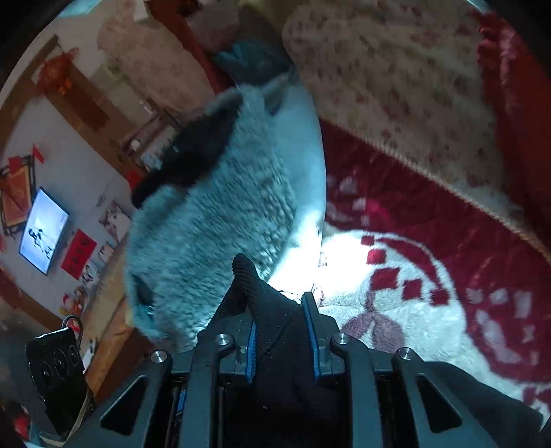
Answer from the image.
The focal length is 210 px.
From where the camera is, is point column 153, row 253 the more distant one compared to point column 427, row 309? Answer yes or no.
yes

What's the depth to point column 177, row 88? Answer in m.
0.863

Depth reading at point column 156, row 239? Answer in m.
0.265

Find the depth of point column 271, row 120. Answer in m.
0.306

Of point column 168, row 331 and point column 222, row 378, which one is farther from the camera?
point column 168, row 331

Point column 168, row 331 to point column 177, row 88, how far? Answer in m.
1.252

Distance, point column 156, row 239 to point column 153, row 253? Answer in m.
0.021

